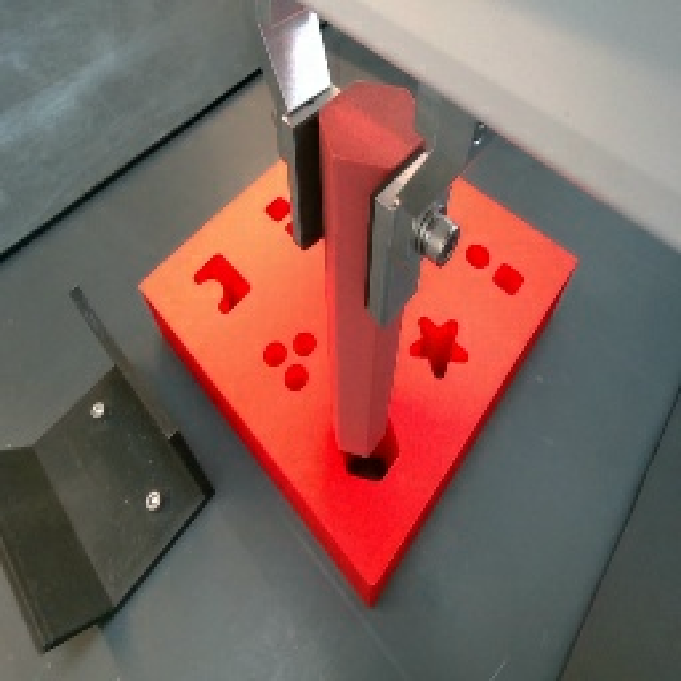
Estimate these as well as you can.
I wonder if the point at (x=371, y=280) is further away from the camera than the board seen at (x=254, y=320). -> nope
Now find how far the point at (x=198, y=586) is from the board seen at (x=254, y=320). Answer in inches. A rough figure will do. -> 5 in
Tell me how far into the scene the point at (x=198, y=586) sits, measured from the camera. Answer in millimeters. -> 262 mm
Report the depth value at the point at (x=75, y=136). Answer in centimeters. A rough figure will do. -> 42 cm
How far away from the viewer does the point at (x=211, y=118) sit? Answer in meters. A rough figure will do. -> 0.48 m
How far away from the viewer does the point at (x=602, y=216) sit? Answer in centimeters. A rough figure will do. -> 39 cm
